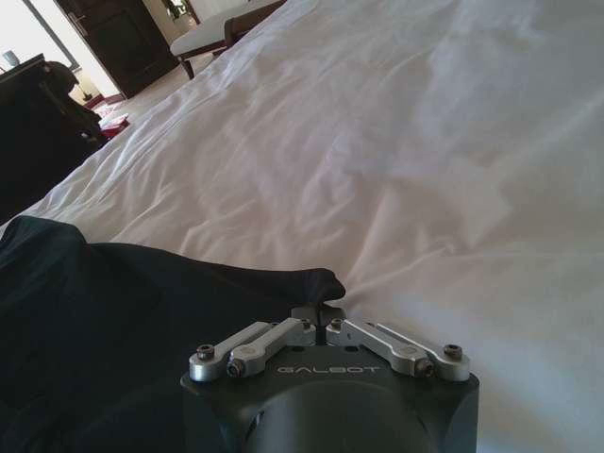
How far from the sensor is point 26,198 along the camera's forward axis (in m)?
2.82

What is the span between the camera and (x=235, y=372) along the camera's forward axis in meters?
0.12

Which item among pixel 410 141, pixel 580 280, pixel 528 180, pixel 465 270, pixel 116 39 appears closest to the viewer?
pixel 580 280

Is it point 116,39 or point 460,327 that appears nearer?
point 460,327

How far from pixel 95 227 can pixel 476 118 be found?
17.19 inches

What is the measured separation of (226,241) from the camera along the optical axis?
0.34m

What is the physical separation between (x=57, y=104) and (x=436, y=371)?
372.6 cm

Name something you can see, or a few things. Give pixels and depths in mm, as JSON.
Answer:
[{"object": "black cloth", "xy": [142, 312], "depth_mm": 274}]

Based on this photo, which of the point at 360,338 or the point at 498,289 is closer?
the point at 360,338

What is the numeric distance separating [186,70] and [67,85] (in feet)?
3.64

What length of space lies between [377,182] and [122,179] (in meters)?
0.39

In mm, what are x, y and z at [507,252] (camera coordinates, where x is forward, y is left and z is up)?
(208, -119, -13)

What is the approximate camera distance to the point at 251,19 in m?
1.57

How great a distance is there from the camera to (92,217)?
0.48m

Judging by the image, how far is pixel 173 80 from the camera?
4.22m

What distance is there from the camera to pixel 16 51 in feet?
13.86

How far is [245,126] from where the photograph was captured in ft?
1.64

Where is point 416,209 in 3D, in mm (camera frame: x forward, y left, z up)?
(277, -89, 15)
